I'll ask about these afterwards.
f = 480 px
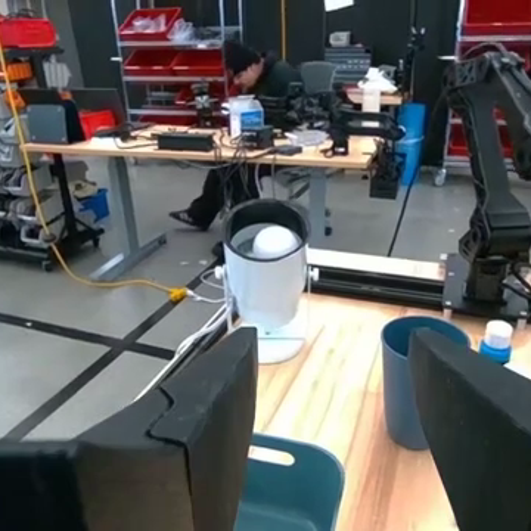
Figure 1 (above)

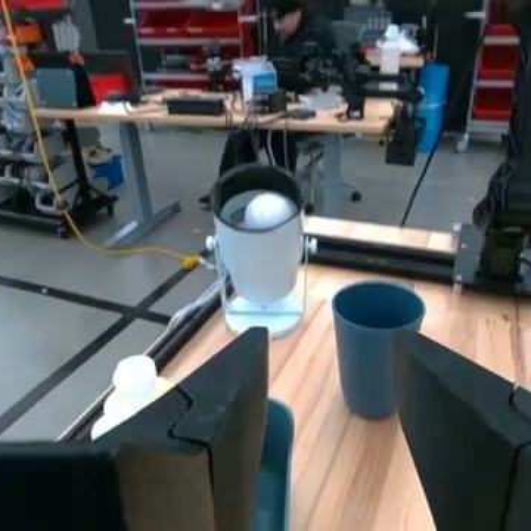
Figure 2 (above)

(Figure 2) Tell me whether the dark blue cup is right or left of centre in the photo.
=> right
